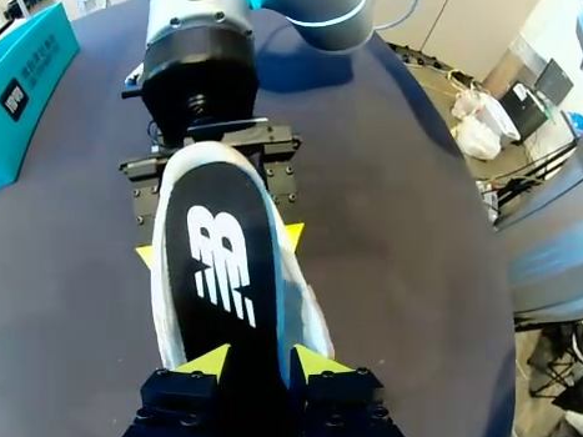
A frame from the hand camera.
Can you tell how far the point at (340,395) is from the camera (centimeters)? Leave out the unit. 7.1
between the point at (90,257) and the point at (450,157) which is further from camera point at (450,157)
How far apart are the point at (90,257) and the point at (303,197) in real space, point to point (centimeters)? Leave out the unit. 21.8
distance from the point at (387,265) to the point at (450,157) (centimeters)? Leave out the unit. 20.7
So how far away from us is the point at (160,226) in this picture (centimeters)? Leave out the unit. 11.3
